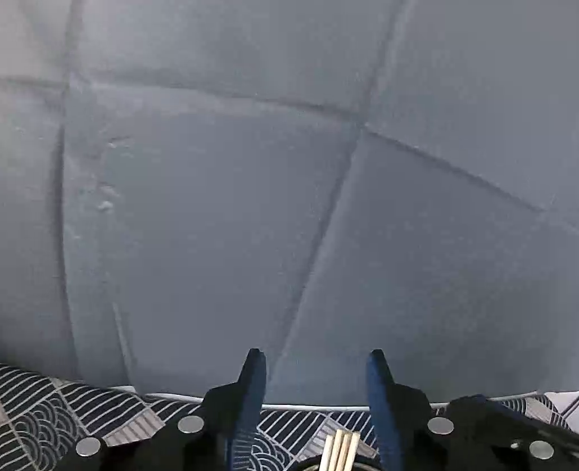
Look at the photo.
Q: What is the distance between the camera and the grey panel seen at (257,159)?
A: ~220 mm
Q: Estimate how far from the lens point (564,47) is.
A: ~190 mm
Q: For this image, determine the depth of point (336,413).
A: ~383 mm
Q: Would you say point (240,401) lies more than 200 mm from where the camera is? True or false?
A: false
